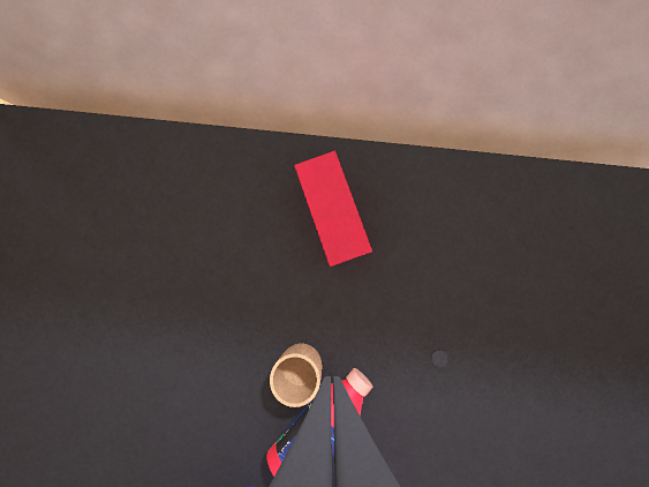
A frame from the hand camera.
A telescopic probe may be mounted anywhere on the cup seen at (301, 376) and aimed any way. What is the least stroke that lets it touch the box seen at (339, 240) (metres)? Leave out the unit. 0.102
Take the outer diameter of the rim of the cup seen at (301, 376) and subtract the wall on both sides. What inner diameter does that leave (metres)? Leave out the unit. 0.049
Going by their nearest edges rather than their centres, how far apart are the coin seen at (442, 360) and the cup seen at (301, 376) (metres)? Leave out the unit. 0.138
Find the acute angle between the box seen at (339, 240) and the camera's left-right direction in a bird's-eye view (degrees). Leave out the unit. 71
